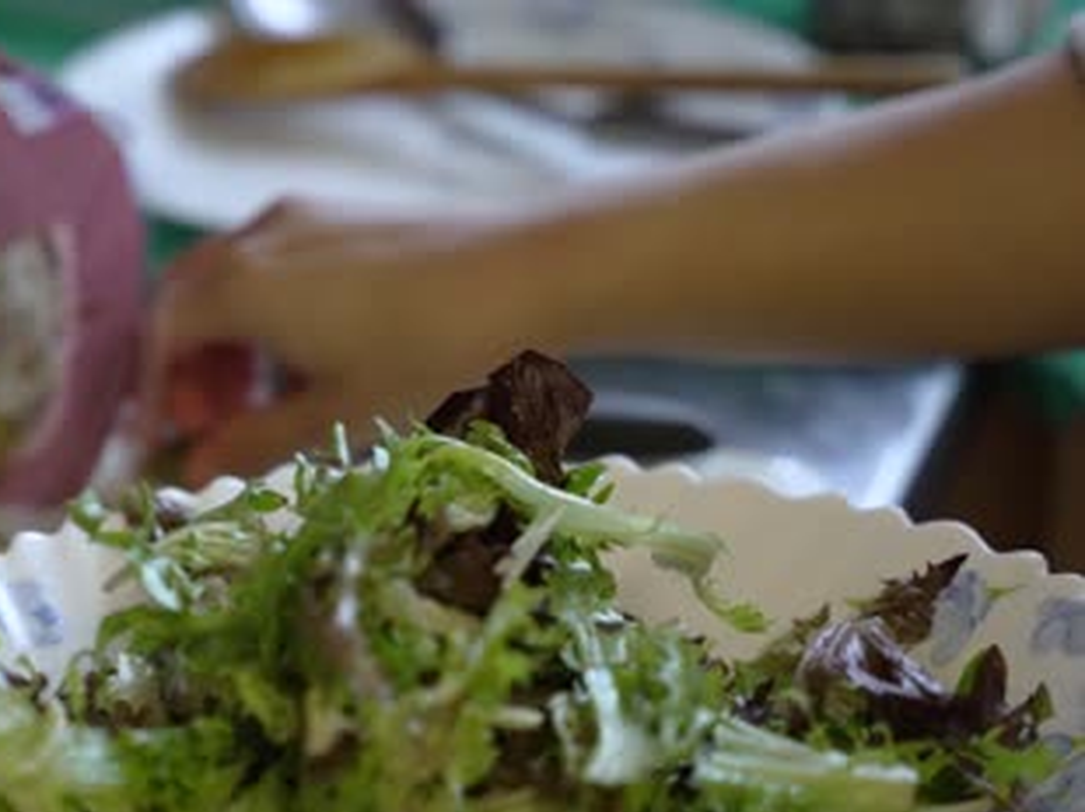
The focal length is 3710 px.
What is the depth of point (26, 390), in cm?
112.8
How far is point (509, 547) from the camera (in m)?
0.830
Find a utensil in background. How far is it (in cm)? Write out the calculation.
Location: (432, 75)
Edge pixels: (180, 75), (957, 75)
Span in the image = 957 - 180 = 777 px
Physical span ≈ 28.0 cm
Distance from the camera = focal length * physical span / span in the image = 3710 * 28.0 / 777 = 133.7 cm
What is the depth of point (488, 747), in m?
0.796
